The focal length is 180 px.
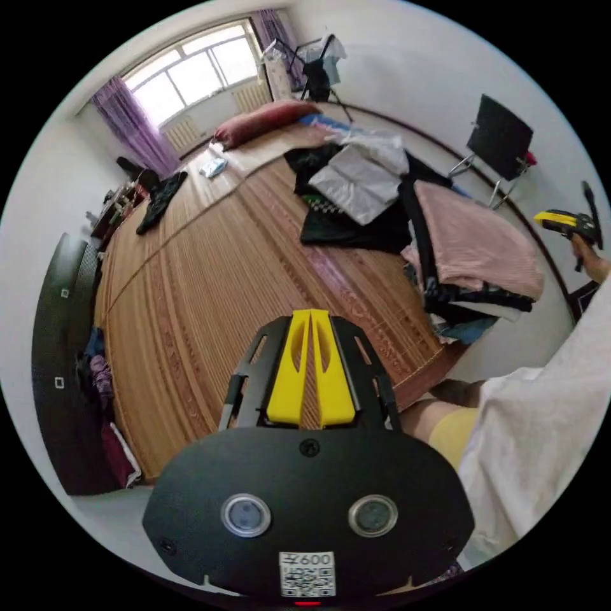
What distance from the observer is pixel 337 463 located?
41 mm

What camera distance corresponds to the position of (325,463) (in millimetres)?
41
